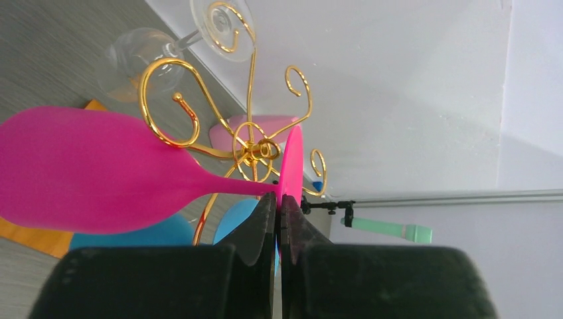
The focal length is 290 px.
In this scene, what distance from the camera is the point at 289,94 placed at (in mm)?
727

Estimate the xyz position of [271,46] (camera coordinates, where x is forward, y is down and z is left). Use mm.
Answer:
(613, -244, 21)

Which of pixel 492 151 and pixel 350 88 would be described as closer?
pixel 350 88

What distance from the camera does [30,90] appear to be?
1.255 feet

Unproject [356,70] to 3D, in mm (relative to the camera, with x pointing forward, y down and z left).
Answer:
(631, -198, -165)

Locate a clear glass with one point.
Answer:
[143, 53]

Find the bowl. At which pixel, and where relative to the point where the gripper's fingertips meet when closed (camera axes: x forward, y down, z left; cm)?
(86, 173), offset (-0.6, -1.2, 9.5)

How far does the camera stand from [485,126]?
0.705m

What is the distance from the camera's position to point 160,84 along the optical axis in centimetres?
30.0

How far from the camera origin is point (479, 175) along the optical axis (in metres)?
0.880

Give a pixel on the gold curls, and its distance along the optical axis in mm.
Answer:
(252,149), 254 mm

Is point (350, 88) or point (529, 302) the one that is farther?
point (529, 302)

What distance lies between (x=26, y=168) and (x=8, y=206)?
0.072 ft

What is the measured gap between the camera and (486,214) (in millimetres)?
947

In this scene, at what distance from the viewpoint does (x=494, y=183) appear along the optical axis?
2.973 feet

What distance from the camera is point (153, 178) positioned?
0.149m

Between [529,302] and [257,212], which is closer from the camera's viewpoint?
[257,212]

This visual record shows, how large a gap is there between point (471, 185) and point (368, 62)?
2.049 ft

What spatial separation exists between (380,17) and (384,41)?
5.2 centimetres

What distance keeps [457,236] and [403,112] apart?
0.529m
